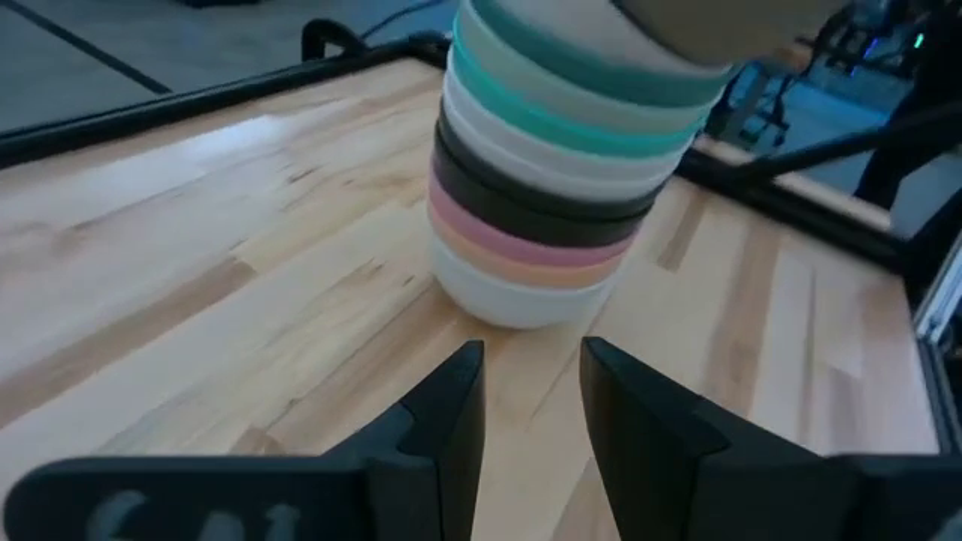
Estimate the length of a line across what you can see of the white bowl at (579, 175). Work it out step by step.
Real size ~ 12.6 cm
Opposite edges: (444, 115), (663, 180)
Size in the image = sqrt((663 - 444)**2 + (180 - 115)**2) = 228 px
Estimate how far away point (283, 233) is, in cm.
39.8
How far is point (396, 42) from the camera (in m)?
0.733
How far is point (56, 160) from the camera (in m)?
0.402
